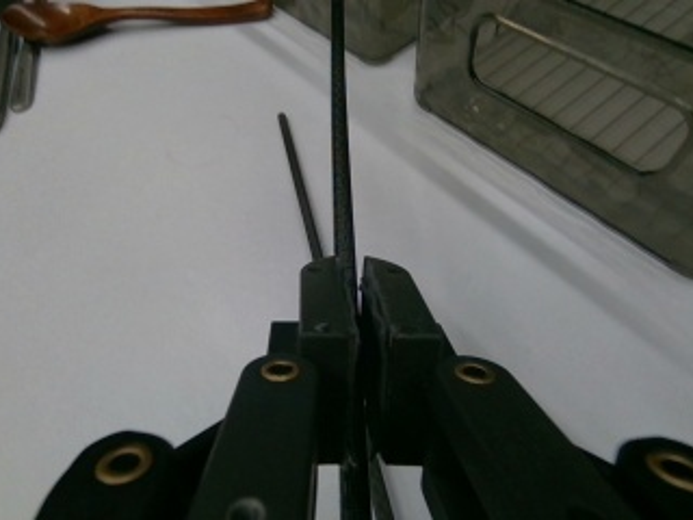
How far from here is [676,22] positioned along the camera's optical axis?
260mm

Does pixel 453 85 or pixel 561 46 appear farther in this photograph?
pixel 453 85

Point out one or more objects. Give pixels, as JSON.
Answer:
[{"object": "chopstick", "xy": [343, 131]}]

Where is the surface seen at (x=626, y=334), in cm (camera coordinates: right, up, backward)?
(9.6, -2.6, -17.1)

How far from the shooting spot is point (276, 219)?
0.211 m

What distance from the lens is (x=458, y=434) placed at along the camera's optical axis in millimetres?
62

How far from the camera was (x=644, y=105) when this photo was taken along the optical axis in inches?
9.13

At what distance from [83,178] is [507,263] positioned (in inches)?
8.32

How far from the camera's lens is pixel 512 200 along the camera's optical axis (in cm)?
20.8

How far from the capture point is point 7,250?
0.706ft

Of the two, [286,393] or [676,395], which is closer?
[286,393]

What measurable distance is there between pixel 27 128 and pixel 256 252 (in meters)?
0.179

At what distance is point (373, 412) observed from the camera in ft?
0.264

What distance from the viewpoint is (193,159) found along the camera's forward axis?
0.772 ft

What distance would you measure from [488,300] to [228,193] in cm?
12.5

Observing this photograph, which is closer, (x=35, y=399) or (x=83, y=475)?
(x=83, y=475)

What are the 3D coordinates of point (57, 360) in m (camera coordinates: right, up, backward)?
(-0.119, -0.041, -0.182)

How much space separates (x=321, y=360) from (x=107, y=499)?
36mm
